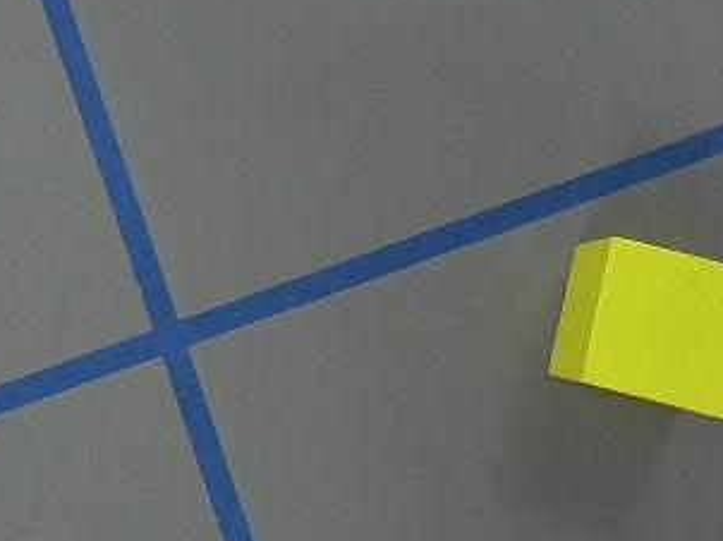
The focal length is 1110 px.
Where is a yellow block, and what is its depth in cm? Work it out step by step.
Position in the image: (652, 319)
Opposite edges: (637, 397), (673, 253)
Size in the image = sqrt((673 - 637)**2 + (397 - 253)**2) = 148 px
Real size ~ 4.8 cm
Depth = focal length * real size / size in the image = 1110 * 4.8 / 148 = 36.0 cm
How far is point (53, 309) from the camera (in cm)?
41.7
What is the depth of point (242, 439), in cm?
41.0
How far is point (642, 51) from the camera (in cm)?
42.4
